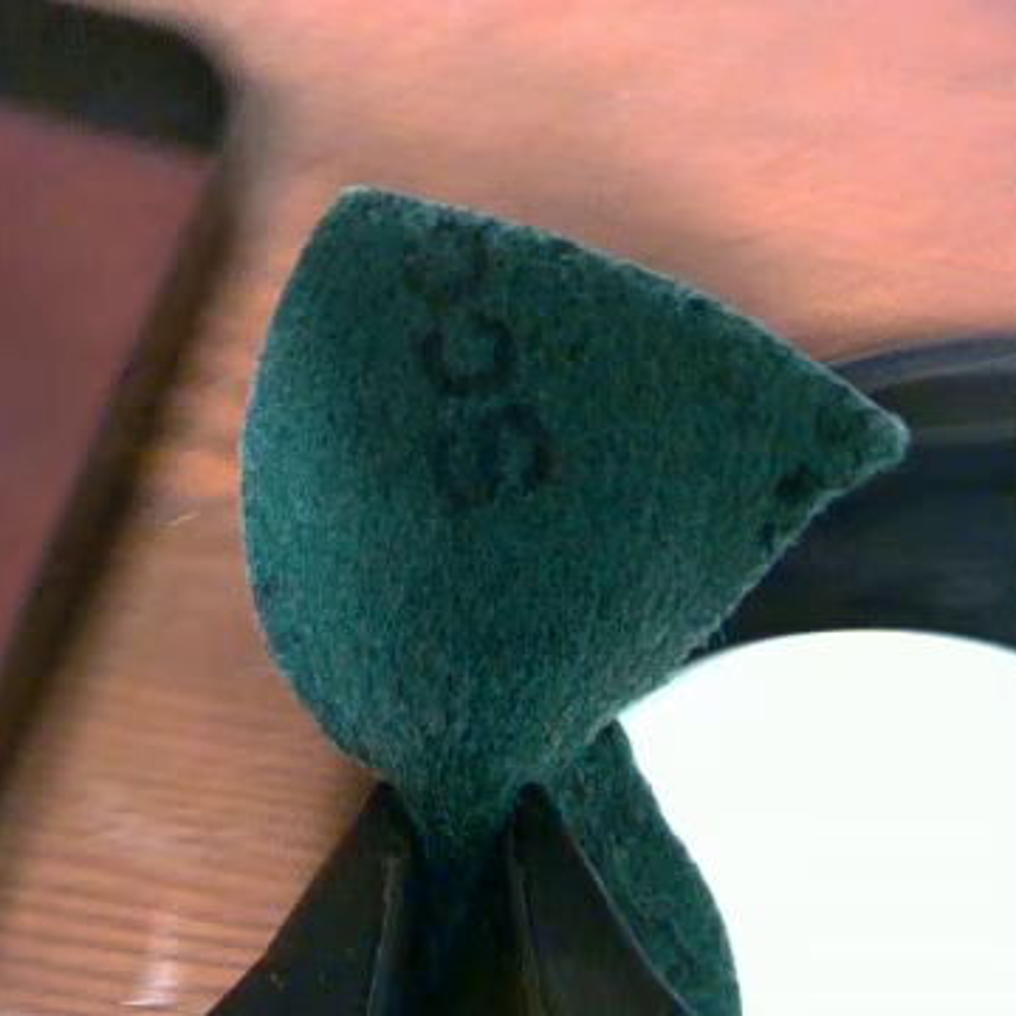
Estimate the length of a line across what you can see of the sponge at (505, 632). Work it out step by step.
Actual size: about 6.0 cm
Opposite edges: (429, 863), (627, 265)
Size in the image = sqrt((627 - 429)^2 + (863 - 265)^2) = 630 px
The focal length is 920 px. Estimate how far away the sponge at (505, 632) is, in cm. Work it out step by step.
Depth = focal length * actual size / size in the image = 920 * 6.0 / 630 = 8.8 cm
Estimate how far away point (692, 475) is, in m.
0.087
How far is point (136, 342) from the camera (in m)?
0.222
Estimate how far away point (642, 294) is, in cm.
9.0
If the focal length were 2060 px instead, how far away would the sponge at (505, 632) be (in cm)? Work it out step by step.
Depth = focal length * actual size / size in the image = 2060 * 6.0 / 630 = 19.6 cm
